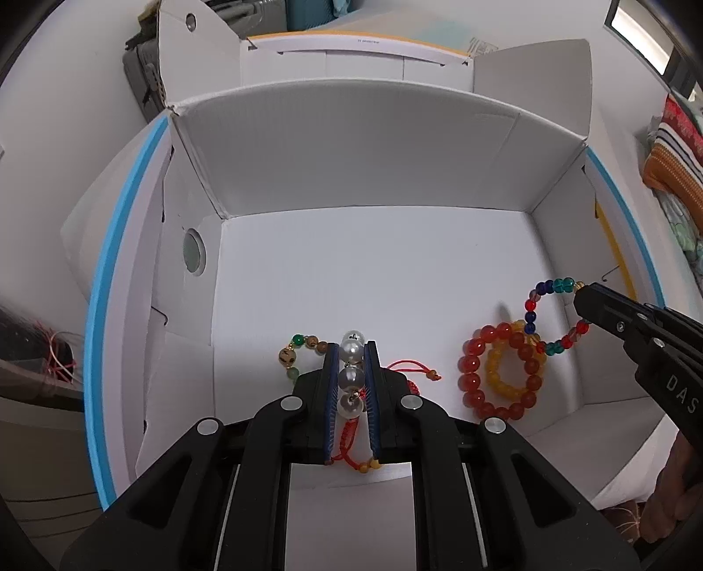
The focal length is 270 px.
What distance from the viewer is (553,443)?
163 millimetres

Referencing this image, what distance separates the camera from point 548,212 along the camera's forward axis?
8.79 inches

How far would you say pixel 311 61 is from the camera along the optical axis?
0.26m

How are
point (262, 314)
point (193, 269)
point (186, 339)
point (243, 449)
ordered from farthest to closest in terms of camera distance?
1. point (262, 314)
2. point (193, 269)
3. point (186, 339)
4. point (243, 449)

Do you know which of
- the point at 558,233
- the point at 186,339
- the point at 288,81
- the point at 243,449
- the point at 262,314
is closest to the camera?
the point at 243,449

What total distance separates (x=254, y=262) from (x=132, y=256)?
0.383 feet

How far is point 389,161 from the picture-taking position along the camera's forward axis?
0.609 feet

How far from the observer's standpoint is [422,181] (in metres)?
0.21

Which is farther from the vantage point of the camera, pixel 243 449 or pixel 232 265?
pixel 232 265

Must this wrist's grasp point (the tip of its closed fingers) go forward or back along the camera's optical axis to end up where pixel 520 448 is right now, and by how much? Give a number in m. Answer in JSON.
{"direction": "back", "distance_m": 0.080}

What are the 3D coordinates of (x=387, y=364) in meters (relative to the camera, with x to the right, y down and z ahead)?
(0.026, 0.053, 0.184)

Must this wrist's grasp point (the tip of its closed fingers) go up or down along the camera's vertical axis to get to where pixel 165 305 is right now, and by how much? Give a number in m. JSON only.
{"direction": "up", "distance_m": 0.025}

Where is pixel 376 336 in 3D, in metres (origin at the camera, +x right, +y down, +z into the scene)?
(0.019, 0.034, 0.191)

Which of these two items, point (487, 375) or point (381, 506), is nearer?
point (381, 506)

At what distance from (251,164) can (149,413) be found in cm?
16.8

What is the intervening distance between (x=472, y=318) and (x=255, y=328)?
0.17 metres

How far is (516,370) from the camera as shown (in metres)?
0.18

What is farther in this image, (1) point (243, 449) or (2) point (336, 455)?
(2) point (336, 455)

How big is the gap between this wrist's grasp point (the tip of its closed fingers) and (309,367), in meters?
0.06

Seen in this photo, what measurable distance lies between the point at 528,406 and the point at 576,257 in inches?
5.87

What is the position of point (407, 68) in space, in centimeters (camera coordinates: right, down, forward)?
(8.2, -31.3, 28.2)

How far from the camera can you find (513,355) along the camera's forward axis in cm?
18.9

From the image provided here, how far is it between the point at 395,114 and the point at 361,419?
0.20 metres

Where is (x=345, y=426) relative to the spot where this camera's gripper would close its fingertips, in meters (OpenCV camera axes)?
(-0.003, 0.057, 0.033)

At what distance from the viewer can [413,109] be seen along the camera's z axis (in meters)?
0.14

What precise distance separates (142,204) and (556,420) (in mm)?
335

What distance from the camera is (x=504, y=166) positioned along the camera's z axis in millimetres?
190
